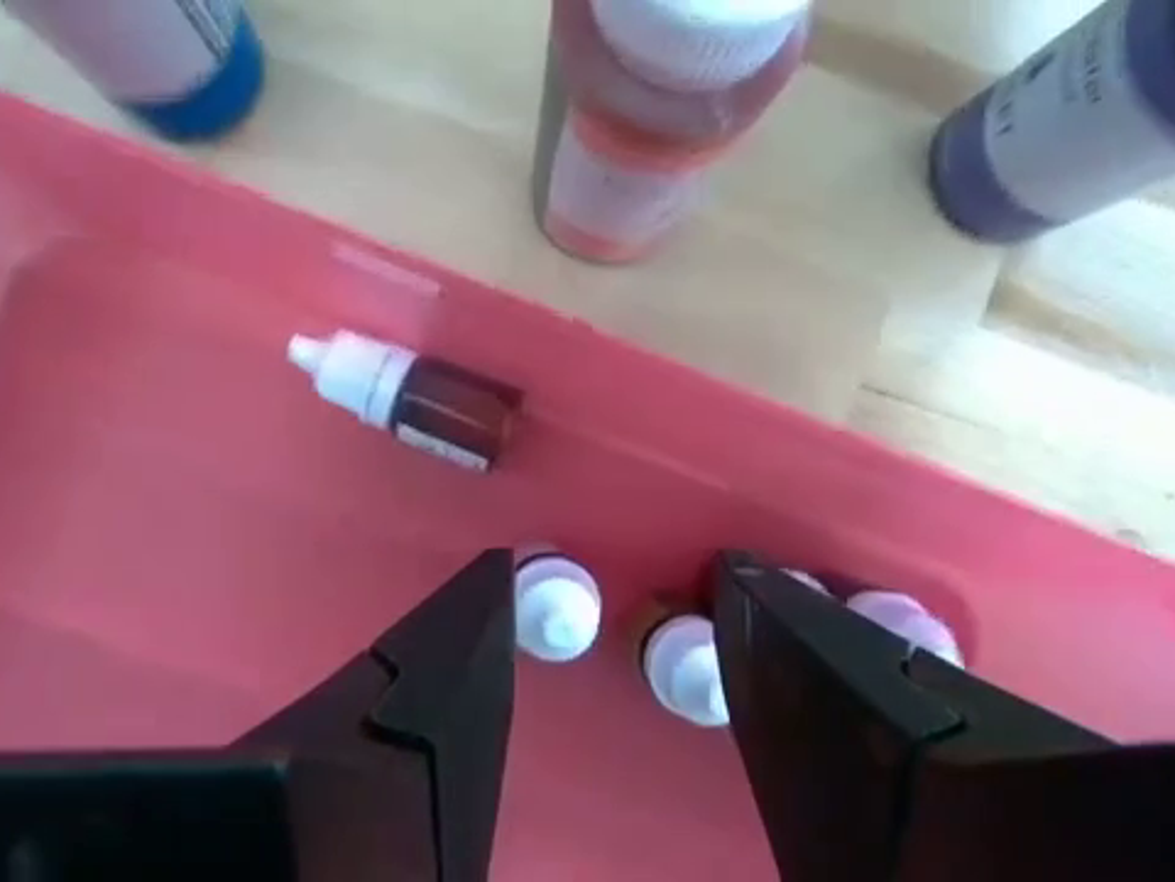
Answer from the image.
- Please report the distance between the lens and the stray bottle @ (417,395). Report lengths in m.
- 0.160 metres.
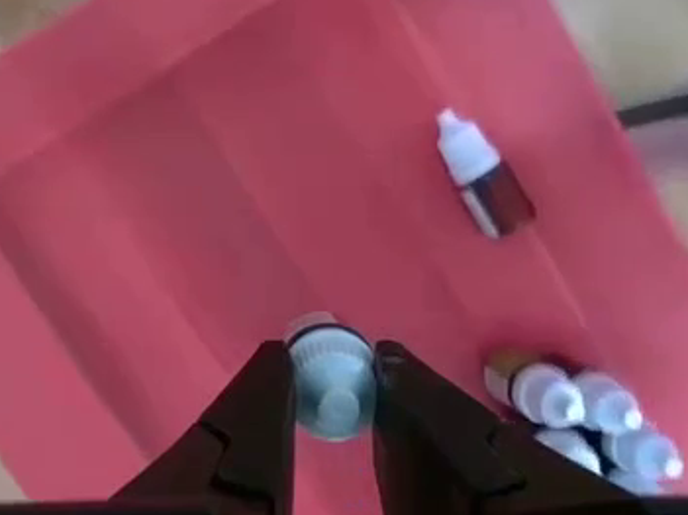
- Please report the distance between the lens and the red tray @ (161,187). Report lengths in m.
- 0.227 metres.
